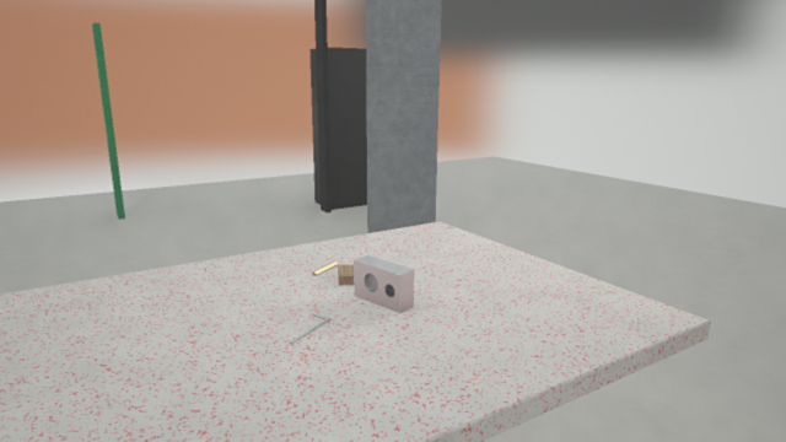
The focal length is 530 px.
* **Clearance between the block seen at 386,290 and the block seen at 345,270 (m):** 0.03
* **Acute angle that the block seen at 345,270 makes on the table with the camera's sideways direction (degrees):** 84
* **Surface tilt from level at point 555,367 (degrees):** 0
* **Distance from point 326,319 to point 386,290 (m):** 0.10
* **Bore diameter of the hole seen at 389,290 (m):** 0.02
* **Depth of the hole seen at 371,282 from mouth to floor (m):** 0.01
